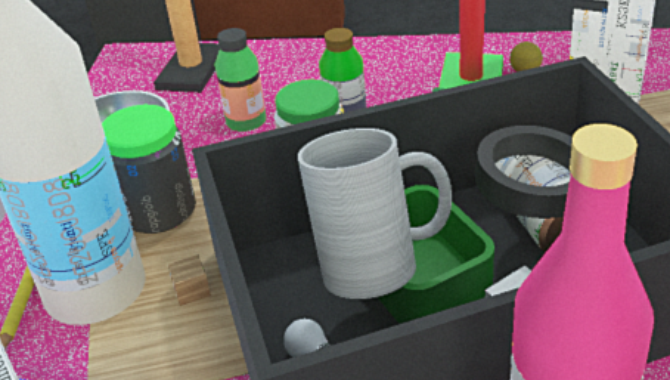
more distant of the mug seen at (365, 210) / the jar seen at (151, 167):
The jar.
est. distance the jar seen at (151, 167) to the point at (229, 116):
18.8 cm.
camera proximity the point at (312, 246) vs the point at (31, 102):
The point at (31, 102).
